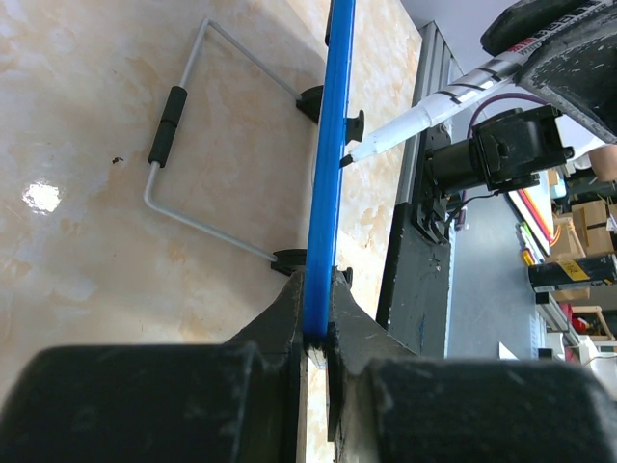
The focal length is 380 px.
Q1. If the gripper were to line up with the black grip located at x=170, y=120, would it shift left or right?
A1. left

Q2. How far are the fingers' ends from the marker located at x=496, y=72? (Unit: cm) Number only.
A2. 9.6

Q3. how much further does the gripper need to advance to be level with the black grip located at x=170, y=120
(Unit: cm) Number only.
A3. 11.5

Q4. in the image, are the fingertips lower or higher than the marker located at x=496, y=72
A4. lower

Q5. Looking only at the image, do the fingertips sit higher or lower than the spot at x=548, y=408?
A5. higher

